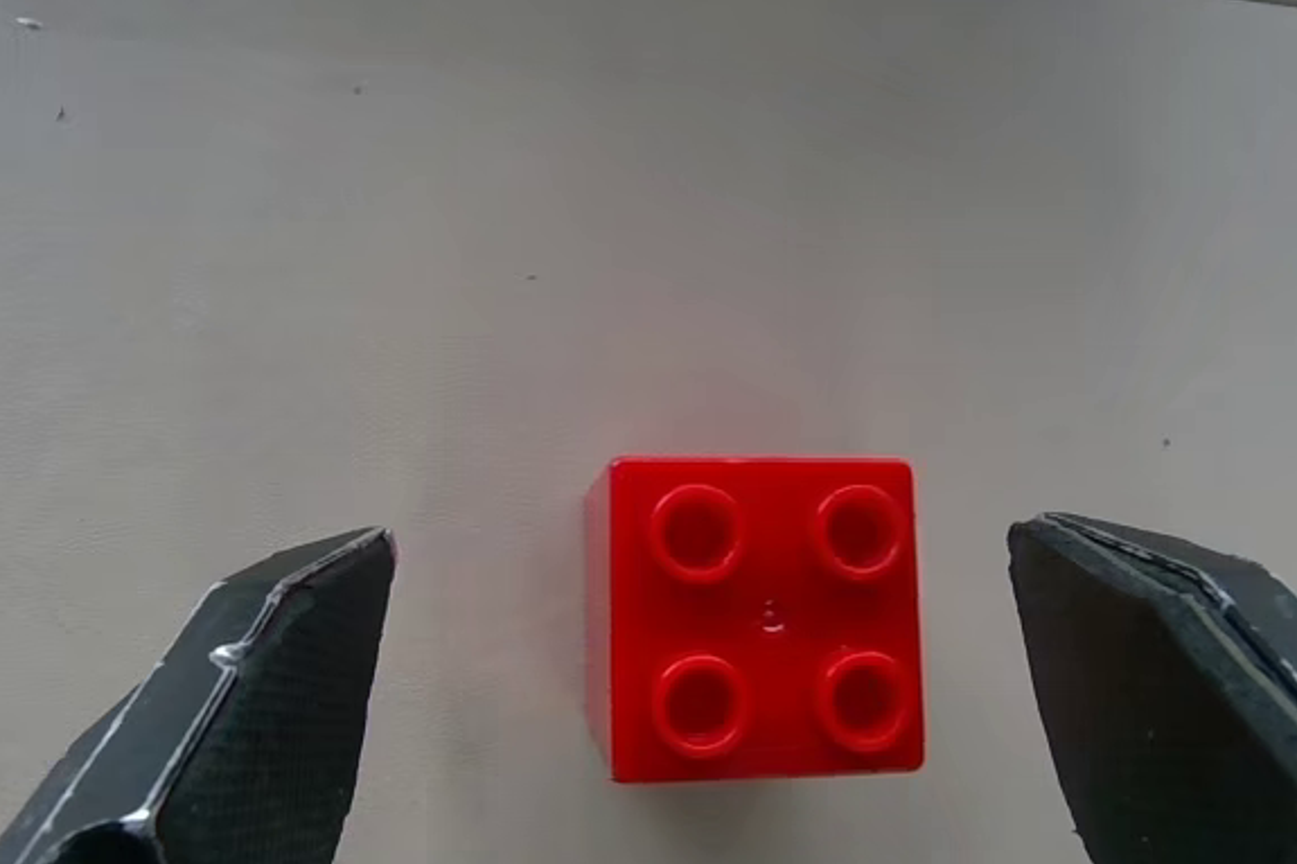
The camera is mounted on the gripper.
Q1. I need the width of the red cube. Report lengths in inches.
A1. 1.4 inches

Q2. What is the depth value of the red cube? Report lengths in inches.
A2. 3.9 inches

